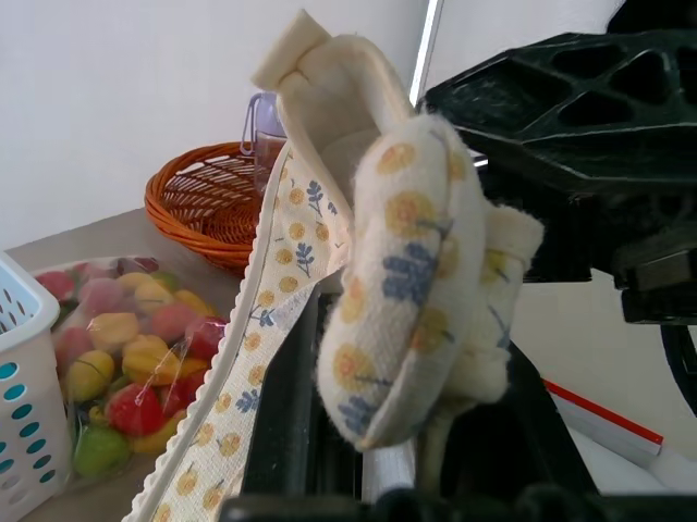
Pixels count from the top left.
**Under 16 cm from the camera, point [158, 282]?**
No

**Straight-line distance, point [657, 236] to point [371, 328]?**
6.4 cm

**Estimate the distance from the camera to point [94, 429].**
24.7 cm

**Any idea how far point [94, 429] is from point [251, 278]?**
18.9 cm

